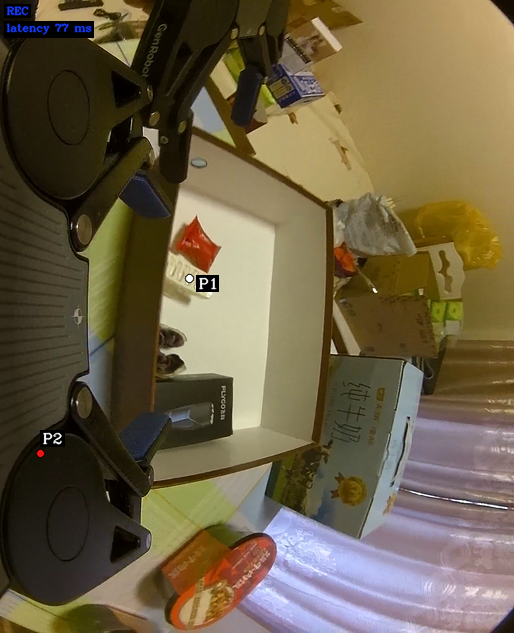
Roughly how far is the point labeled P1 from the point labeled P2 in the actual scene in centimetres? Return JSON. {"result_cm": 29.6}
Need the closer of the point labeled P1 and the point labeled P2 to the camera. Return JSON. {"result": "point labeled P2"}
